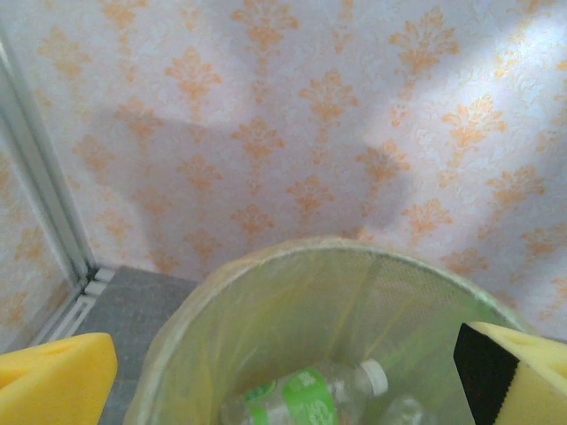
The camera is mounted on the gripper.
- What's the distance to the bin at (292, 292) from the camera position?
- 29.8 cm
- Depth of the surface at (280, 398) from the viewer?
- 30.9 cm
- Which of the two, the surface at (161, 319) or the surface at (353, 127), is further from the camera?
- The surface at (161, 319)
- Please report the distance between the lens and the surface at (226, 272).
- 24.9 cm
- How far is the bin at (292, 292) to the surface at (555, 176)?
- 30.0 cm
